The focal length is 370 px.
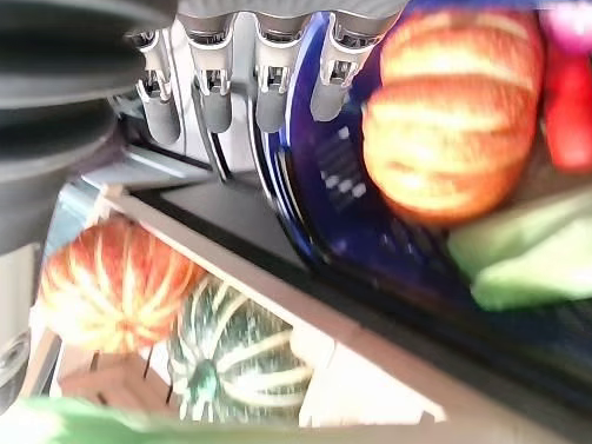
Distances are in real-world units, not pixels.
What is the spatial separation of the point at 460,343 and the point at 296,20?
1.091ft

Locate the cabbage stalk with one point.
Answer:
(558, 246)

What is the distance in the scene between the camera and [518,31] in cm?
30.8

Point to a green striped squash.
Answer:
(233, 346)

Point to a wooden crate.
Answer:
[277, 306]

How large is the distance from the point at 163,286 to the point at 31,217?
0.43 meters

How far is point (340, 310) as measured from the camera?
1.269 ft

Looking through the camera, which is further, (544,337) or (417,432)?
(544,337)

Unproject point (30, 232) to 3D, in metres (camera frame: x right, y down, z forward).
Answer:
(-0.051, 0.002, 0.066)

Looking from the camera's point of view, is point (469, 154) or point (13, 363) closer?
point (13, 363)

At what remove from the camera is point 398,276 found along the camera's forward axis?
43.5 cm

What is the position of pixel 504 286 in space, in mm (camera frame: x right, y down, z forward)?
(176, 55, 350)

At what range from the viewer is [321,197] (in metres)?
0.43

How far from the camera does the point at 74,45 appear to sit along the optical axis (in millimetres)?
48

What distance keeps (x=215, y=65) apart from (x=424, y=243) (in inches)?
14.75

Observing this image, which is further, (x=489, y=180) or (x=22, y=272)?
(x=489, y=180)

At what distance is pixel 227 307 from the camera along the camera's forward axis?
424 millimetres

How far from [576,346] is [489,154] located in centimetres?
19.0

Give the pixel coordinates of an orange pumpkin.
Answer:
[105,286]

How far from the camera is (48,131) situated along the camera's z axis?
0.05 metres

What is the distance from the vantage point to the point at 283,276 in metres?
0.43
